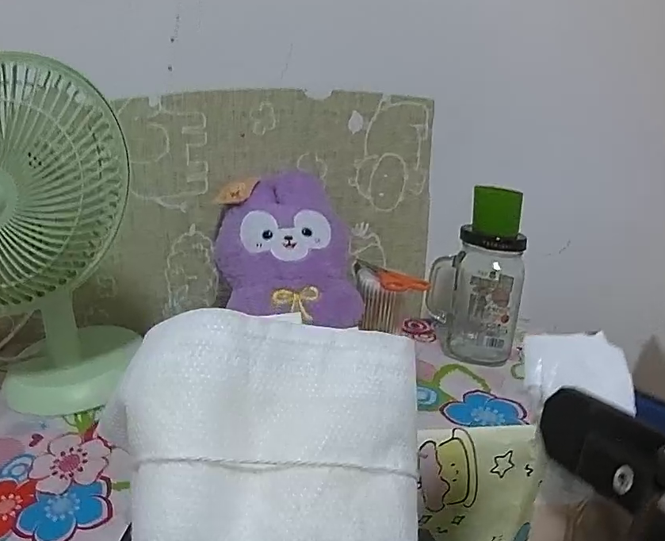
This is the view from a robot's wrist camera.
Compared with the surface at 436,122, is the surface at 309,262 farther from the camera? no
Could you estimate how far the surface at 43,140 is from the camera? It's 0.299 m away.
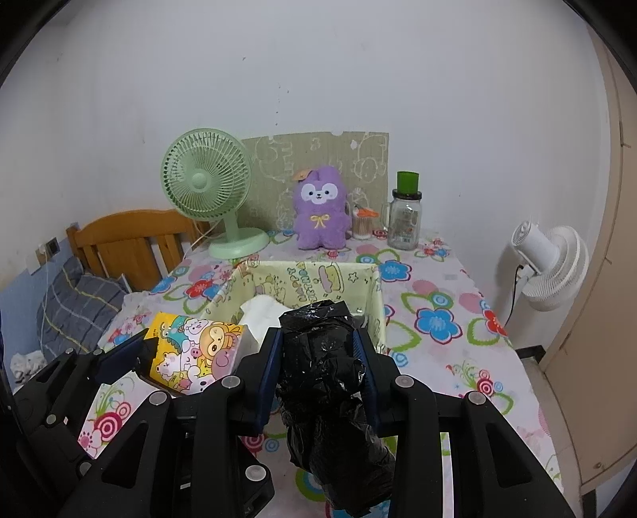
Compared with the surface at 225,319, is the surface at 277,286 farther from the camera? yes
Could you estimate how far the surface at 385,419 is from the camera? It's 0.064 m away.
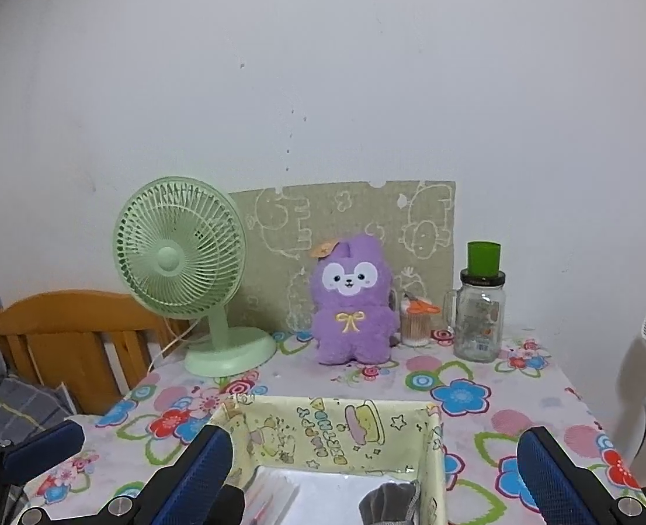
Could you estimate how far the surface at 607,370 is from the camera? It's 0.600 m away.
